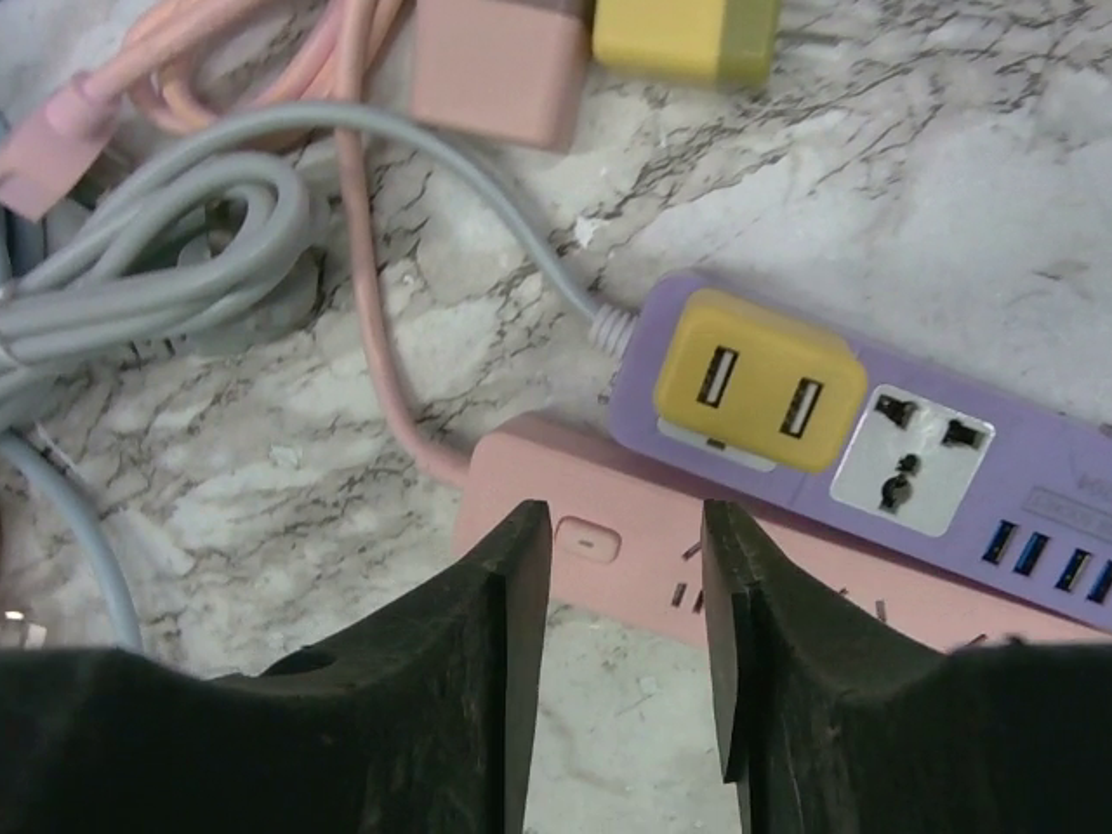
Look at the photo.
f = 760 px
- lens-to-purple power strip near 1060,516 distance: 200 mm
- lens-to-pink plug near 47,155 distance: 193 mm
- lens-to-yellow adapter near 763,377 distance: 186 mm
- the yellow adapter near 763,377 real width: 35 mm
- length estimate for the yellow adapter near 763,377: 50 mm
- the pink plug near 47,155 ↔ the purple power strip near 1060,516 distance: 283 mm
